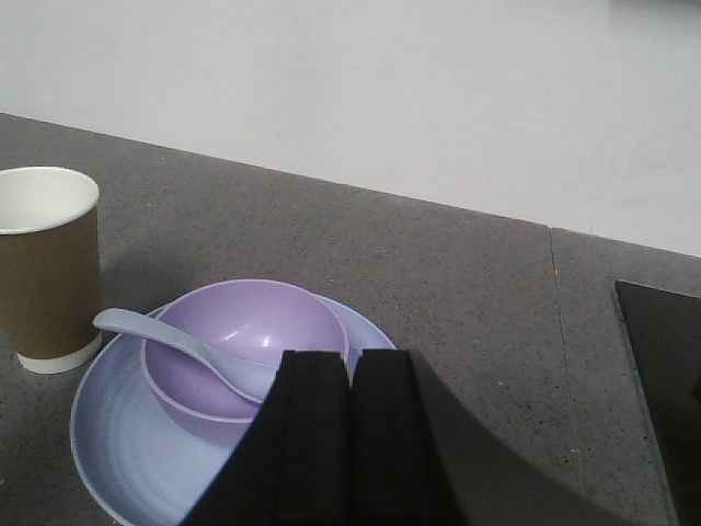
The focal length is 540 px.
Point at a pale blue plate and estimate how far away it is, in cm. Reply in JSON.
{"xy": [121, 438], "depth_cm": 34.2}
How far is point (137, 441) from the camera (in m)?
0.343
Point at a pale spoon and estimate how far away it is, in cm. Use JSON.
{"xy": [181, 349], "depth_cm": 35.2}
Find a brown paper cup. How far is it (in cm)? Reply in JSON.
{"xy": [46, 269], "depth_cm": 34.8}
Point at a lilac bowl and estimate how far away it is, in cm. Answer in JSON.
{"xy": [243, 342], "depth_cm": 41.0}
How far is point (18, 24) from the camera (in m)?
0.723
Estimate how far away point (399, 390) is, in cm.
10.2
